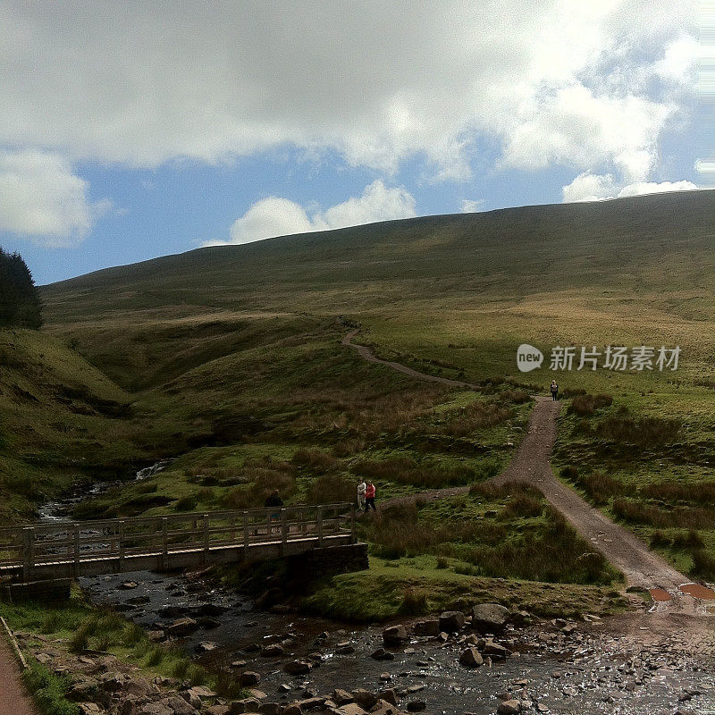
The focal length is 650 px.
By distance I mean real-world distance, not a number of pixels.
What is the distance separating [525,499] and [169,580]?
16478 mm

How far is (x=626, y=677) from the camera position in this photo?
51.0 ft

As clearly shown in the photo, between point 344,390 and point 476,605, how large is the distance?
160 feet

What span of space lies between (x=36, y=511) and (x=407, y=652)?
1229 inches

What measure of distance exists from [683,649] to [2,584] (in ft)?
63.9

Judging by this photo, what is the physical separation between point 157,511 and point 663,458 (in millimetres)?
27676

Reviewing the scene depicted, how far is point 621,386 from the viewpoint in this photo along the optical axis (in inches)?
2260

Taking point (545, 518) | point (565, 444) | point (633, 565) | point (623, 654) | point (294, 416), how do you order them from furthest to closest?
1. point (294, 416)
2. point (565, 444)
3. point (545, 518)
4. point (633, 565)
5. point (623, 654)

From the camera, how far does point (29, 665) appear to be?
14094mm

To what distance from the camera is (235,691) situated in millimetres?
15383

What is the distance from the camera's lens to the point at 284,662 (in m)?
18.0

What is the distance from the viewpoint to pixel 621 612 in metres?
19.7

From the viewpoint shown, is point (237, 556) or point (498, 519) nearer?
point (237, 556)

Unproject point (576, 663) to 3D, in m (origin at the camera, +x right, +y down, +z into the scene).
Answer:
(5.59, 7.80, 16.52)

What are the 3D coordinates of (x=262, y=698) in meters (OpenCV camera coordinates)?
(-2.27, 8.13, 15.45)

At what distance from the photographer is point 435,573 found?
23.5 meters

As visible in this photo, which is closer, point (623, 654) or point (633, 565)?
point (623, 654)

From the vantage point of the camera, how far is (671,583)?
21.7 meters

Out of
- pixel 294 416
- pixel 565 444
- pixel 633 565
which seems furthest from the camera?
pixel 294 416

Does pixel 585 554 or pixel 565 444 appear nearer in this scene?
pixel 585 554

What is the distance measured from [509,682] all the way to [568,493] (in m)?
17.5

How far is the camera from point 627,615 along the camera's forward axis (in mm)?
19438

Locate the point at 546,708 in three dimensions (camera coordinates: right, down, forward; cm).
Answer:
(419, 777, 1435)
